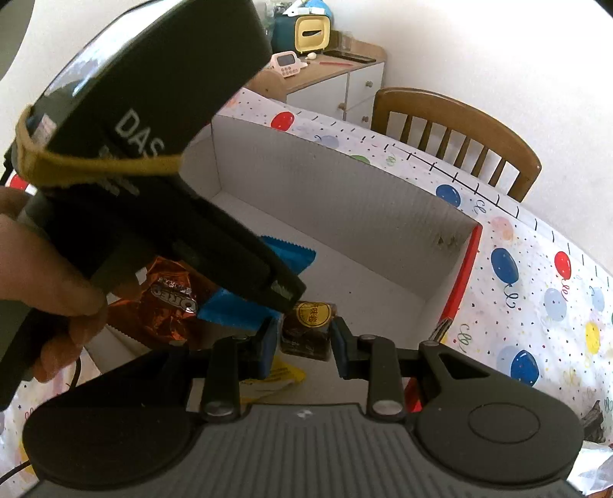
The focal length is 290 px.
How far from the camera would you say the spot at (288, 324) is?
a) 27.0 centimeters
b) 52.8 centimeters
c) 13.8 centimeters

c

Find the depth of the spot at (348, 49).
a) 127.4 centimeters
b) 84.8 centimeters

b

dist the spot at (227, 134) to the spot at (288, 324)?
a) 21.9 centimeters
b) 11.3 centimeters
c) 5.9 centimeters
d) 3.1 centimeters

a

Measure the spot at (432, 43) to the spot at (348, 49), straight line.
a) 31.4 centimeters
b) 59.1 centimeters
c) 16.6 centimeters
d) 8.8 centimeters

a

